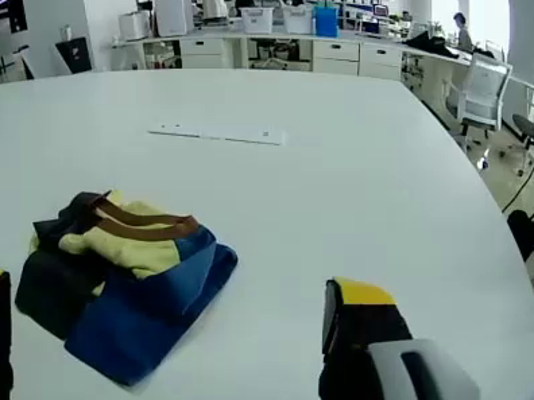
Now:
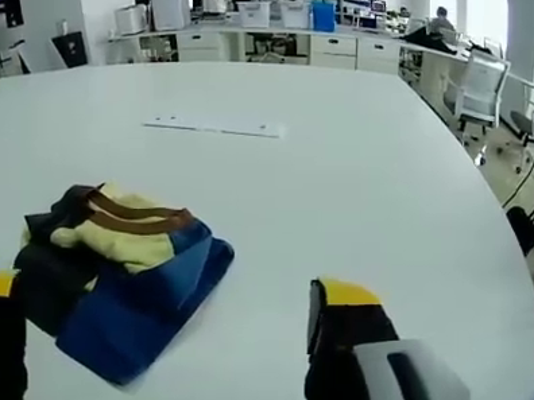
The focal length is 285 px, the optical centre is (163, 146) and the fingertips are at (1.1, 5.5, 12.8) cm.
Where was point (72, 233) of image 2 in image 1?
[80, 239]
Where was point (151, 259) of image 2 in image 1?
[158, 264]
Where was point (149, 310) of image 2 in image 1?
[155, 314]
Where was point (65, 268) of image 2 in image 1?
[73, 274]
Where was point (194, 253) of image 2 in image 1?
[199, 259]
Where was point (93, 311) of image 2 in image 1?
[101, 315]
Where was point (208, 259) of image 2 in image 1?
[212, 264]
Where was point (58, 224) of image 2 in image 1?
[66, 230]
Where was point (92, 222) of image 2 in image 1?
[100, 229]
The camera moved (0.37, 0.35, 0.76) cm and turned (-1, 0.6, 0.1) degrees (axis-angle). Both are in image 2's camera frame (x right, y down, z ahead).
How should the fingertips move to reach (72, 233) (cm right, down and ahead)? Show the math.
Match in image 1: (80, 239)
Lens distortion: small
With the camera's turn undone = (80, 239) rotated by (1, -0.6, -0.1) degrees = (77, 234)
Parallax in x = 77 - 72 = 5 px, too small to triangulate
Depth by eye: about 29.6 cm
Right of the camera: about -10.2 cm
Down from the camera: about 9.7 cm
From the fingertips = (right, down, depth) - fingertips = (-10.2, 9.7, 29.6) - (1.1, 5.5, 12.8) = (-11.3, 4.2, 16.8) cm
Between the fingers? no
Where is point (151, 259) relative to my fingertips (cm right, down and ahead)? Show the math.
Match in image 1: (158, 264)
Lens distortion: small
With the camera's turn undone = (158, 264) rotated by (1, -0.6, -0.1) degrees = (155, 258)
Parallax in x = 155 - 151 = 4 px, too small to triangulate
Depth by eye: about 25.3 cm
Right of the camera: about -1.1 cm
Down from the camera: about 10.6 cm
From the fingertips = (right, down, depth) - fingertips = (-1.1, 10.6, 25.3) - (1.1, 5.5, 12.8) = (-2.2, 5.1, 12.5) cm
Between the fingers? no
